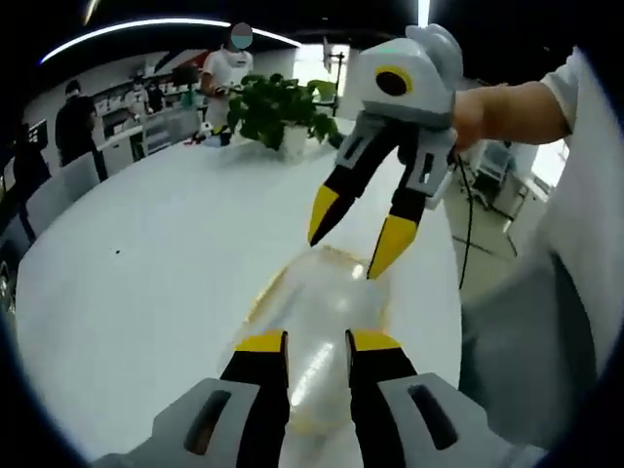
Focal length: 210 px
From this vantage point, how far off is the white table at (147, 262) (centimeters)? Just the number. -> 26.1
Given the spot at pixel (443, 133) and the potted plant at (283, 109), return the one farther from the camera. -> potted plant at (283, 109)
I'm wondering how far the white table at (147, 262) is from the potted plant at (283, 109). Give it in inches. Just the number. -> 20.6
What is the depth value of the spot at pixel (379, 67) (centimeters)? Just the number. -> 10.3
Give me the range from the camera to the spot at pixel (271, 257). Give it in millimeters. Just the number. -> 311
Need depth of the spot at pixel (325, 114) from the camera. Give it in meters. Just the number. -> 0.569
